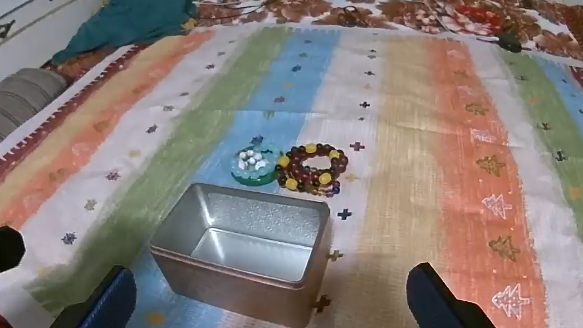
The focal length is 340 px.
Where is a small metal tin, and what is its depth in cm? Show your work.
Location: (242, 251)
Endpoints: (224, 308), (255, 191)
Size in pixels = √((255 - 224)² + (308 - 191)²) = 121 px
Real size ≈ 11.3 cm
Distance from the camera = focal length · real size / size in pixels = 340 · 11.3 / 121 = 31.8 cm
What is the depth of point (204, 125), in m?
0.534
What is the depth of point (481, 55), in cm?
63.4
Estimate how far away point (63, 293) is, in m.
0.302
